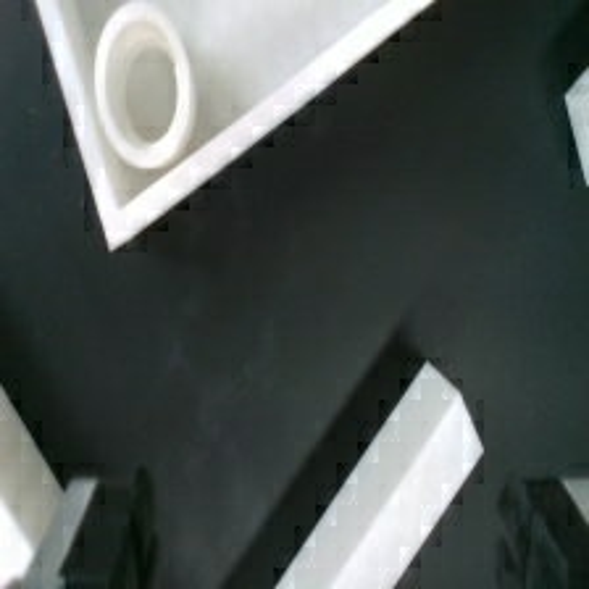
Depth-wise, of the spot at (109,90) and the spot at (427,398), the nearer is the spot at (109,90).
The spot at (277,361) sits 0.194 metres from the camera.
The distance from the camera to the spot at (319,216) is 0.191 metres.
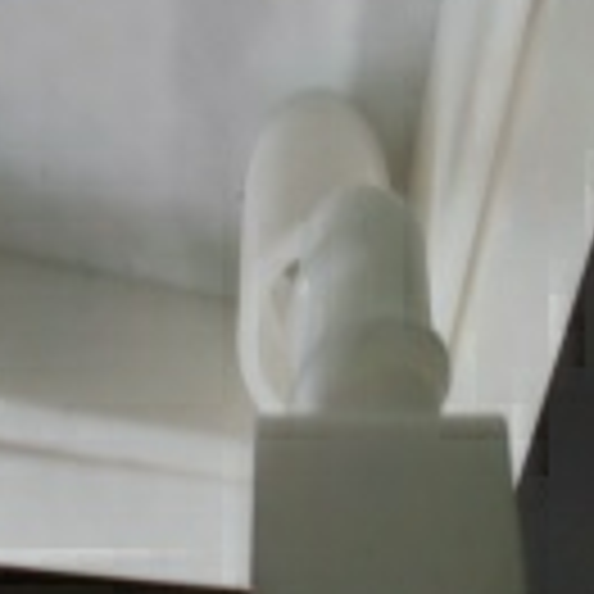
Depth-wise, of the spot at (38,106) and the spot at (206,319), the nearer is the spot at (38,106).
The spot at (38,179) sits 0.159 metres from the camera.
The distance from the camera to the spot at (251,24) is 0.147 metres.
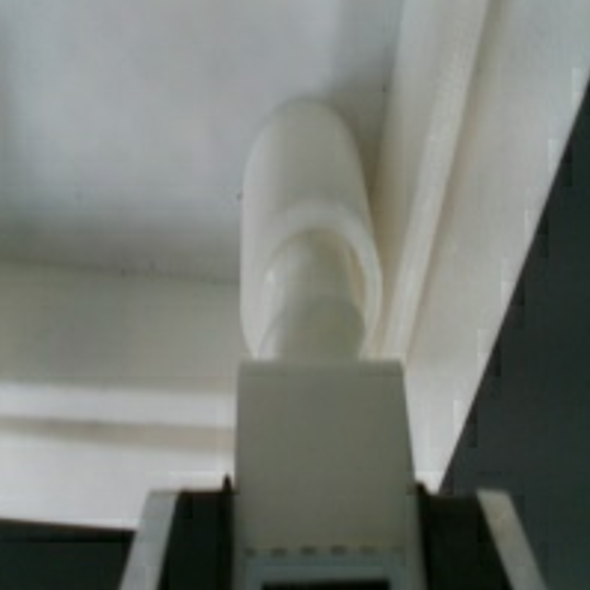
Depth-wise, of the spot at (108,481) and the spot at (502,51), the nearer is the spot at (502,51).
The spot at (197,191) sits 0.151 metres from the camera.
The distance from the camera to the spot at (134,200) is 0.150 metres.
